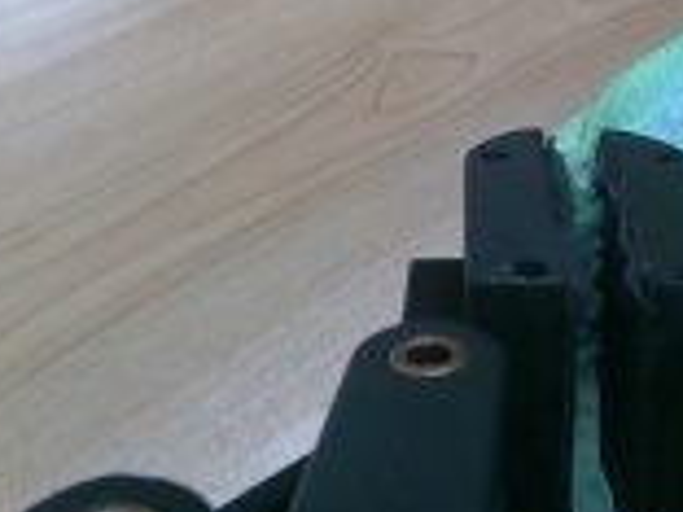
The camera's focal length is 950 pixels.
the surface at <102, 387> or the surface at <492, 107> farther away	the surface at <492, 107>
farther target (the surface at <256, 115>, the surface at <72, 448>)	the surface at <256, 115>
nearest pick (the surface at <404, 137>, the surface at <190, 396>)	the surface at <190, 396>
